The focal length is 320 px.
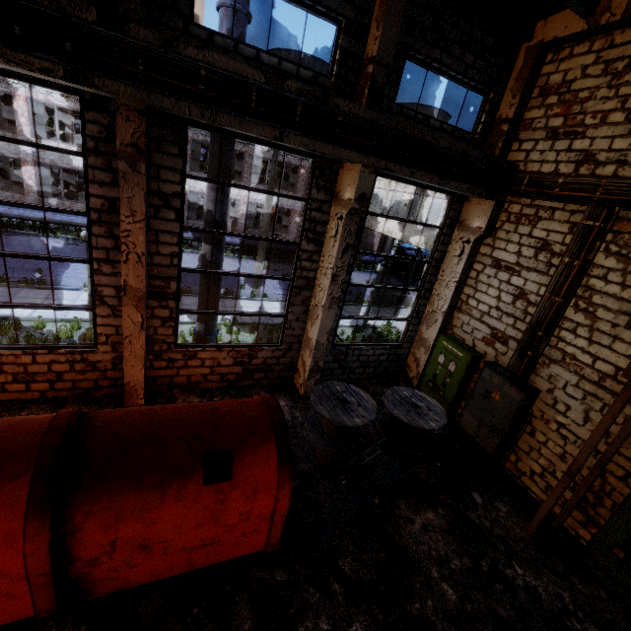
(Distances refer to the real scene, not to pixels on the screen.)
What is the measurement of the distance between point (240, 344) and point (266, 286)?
1128 cm

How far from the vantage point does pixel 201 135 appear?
22.6 meters

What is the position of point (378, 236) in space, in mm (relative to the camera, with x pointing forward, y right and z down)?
(31516, 6254, -7928)

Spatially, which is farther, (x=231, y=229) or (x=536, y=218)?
(x=231, y=229)

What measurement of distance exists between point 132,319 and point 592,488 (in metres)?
10.4

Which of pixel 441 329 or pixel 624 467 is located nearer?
pixel 624 467

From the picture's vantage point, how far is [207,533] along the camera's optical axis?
463 centimetres

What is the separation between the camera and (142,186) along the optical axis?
18.6 feet

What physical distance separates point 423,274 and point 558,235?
3.62m

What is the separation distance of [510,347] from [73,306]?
10.7m

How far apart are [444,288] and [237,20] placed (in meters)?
8.55

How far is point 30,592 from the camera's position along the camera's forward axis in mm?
3812

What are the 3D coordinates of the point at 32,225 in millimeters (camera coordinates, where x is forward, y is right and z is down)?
(19875, -17856, -5683)

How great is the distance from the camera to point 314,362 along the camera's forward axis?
8.88m

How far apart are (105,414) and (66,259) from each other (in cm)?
366

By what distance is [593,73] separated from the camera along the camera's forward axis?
700cm

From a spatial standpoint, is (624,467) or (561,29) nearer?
(624,467)

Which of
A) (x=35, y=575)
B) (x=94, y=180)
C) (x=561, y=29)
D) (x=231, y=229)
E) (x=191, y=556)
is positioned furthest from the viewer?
(x=231, y=229)

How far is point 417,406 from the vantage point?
780cm

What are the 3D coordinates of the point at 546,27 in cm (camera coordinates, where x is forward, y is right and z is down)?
(754, 552, -689)

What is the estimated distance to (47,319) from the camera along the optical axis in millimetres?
11102

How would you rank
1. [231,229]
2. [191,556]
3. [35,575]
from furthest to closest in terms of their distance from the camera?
[231,229]
[191,556]
[35,575]

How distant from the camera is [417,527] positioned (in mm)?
6371
